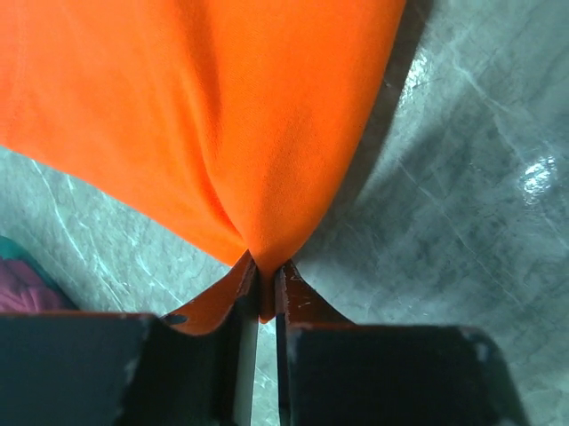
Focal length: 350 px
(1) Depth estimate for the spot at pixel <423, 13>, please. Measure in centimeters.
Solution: The distance between the lens and the spot at pixel <423, 13> is 10.3 cm.
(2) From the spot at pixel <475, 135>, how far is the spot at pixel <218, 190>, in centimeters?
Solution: Measured in 3D, the distance from the spot at pixel <475, 135> to the spot at pixel <218, 190> is 9.7 cm.
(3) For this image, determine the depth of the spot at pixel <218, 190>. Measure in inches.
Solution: In this image, the depth of the spot at pixel <218, 190> is roughly 5.8 in.
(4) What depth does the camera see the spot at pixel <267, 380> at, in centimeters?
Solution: The spot at pixel <267, 380> lies at roughly 20.1 cm from the camera.
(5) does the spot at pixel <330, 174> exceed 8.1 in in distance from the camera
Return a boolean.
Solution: False
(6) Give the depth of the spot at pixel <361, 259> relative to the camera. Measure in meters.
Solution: The z-distance from the camera to the spot at pixel <361, 259> is 0.143 m.
